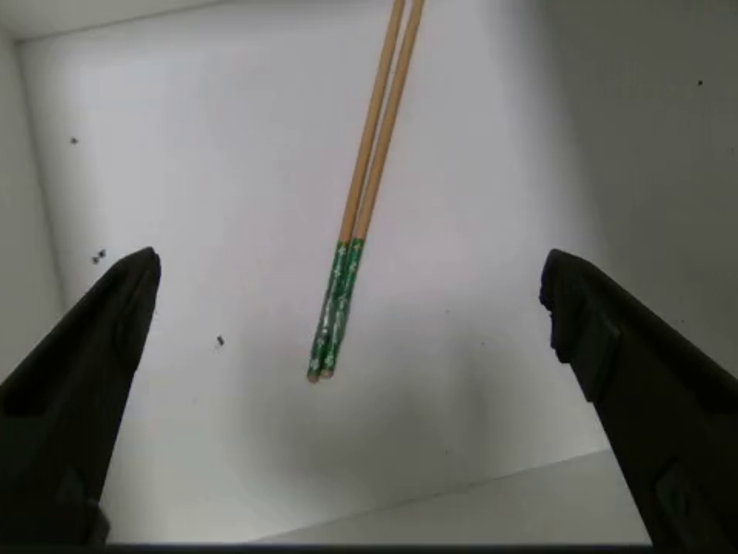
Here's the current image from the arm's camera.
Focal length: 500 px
Pixel column 577, row 174 farther than pixel column 628, row 413 by, in cm? Tell me briefly.

Relative to pixel column 628, row 413, pixel column 577, row 174 is further back by 19.8 centimeters.

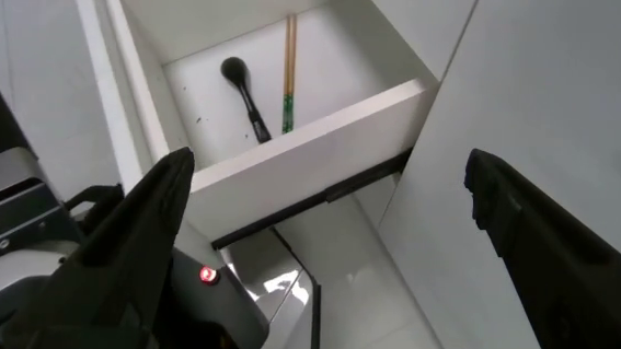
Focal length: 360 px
Pixel column 20, row 178 farther than pixel column 515, row 240 by, in cm? Tell me briefly.

Relative to pixel column 515, row 240, pixel column 20, row 178 is further back by 28.0 centimeters.

